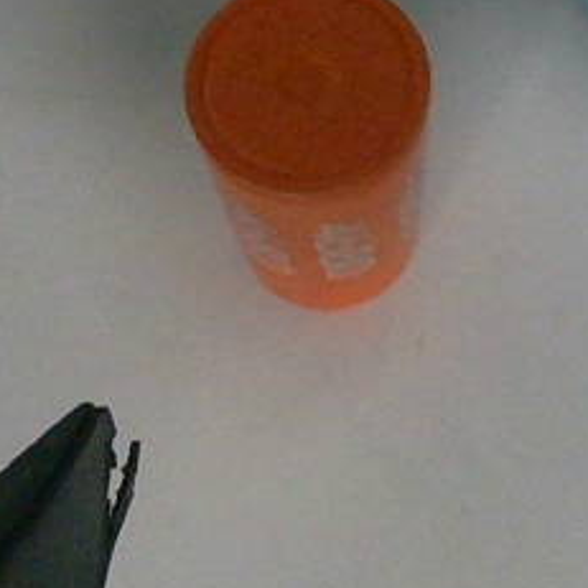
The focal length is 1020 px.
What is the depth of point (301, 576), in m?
0.23
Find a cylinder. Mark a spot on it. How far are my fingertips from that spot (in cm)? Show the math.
Where the fingertips would meet: pixel (480, 413), depth ≈ 10.0 cm
Cylinder: pixel (311, 143), depth ≈ 18.2 cm
Ahead = object depth − fingertip depth = 18.2 − 10.0 = 8.2 cm
Right of the fingertips ≈ -2.4 cm
Down from the fingertips ≈ -3.0 cm
Straight-line distance = √(ahead² + right² + down²) = √(8.2² + (-2.4)² + (-3.0)²) = 9.1 cm
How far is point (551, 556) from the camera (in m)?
0.23
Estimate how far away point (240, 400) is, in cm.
24.3
